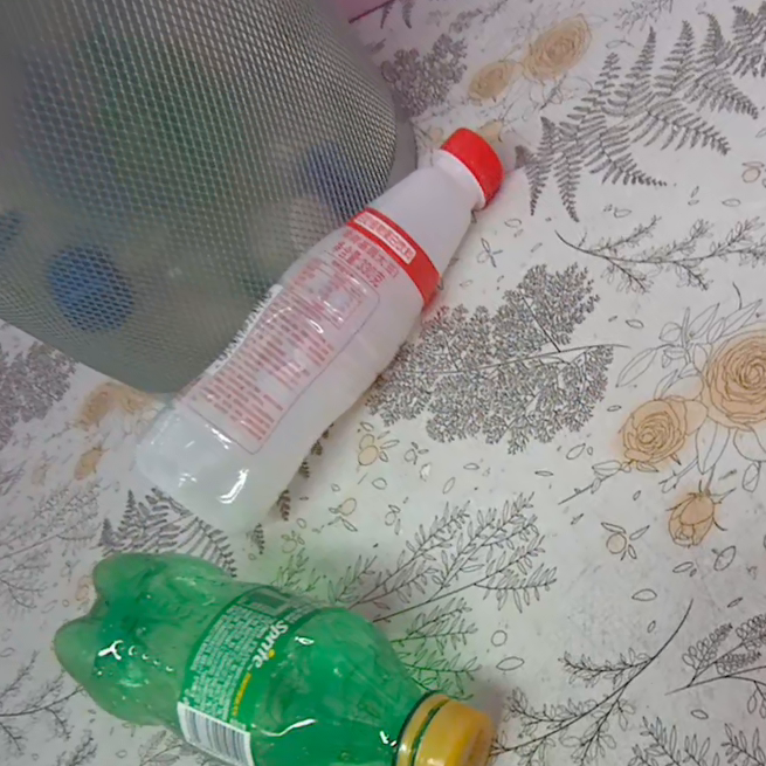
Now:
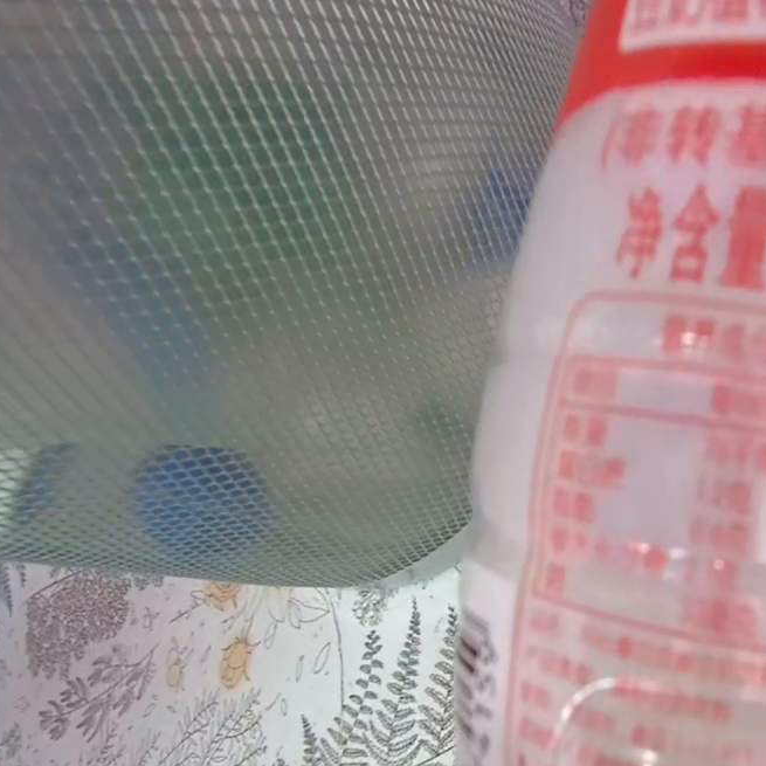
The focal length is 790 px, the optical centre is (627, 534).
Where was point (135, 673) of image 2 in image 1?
[6, 477]
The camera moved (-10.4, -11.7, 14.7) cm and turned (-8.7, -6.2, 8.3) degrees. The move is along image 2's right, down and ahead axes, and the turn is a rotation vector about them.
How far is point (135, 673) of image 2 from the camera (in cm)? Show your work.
In image 1: (6, 477)
Lens distortion: small, but non-square pixels can throw off triangulation
Depth by eye: about 36.7 cm
